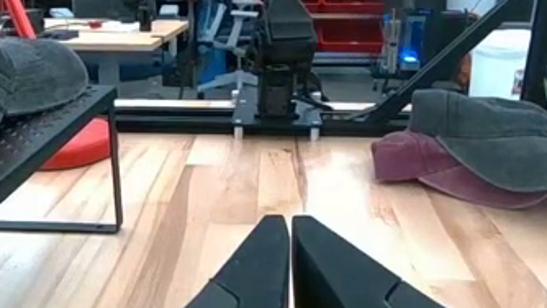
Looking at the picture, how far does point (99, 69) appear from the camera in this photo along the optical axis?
95.87 inches

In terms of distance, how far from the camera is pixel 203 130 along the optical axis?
777 millimetres

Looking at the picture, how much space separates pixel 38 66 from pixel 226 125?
0.392 metres

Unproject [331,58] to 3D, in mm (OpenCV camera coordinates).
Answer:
(512, -861, 4803)

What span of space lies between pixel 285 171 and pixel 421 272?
0.792ft

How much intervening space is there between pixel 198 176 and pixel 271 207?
0.374ft

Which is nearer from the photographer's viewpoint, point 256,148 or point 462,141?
point 462,141

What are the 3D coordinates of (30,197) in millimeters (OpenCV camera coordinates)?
(-262, 47, 554)

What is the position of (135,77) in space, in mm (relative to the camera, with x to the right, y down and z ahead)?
(-674, -369, 2536)

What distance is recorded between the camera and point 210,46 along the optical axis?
11.955 feet

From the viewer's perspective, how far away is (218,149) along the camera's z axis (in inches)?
27.95

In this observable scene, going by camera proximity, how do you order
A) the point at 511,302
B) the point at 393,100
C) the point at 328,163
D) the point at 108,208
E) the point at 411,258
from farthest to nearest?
the point at 393,100, the point at 328,163, the point at 108,208, the point at 411,258, the point at 511,302

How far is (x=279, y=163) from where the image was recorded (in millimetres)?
670

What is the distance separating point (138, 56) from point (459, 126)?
183.7 cm

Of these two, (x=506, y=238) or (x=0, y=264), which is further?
(x=506, y=238)

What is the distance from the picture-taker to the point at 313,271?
86mm

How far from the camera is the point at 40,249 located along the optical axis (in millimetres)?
456

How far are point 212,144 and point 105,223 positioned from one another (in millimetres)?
254

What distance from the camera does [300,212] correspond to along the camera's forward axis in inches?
21.37

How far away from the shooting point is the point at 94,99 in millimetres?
416

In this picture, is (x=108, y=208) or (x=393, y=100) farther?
(x=393, y=100)

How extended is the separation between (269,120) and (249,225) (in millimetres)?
276

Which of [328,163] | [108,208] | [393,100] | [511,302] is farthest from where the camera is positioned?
[393,100]
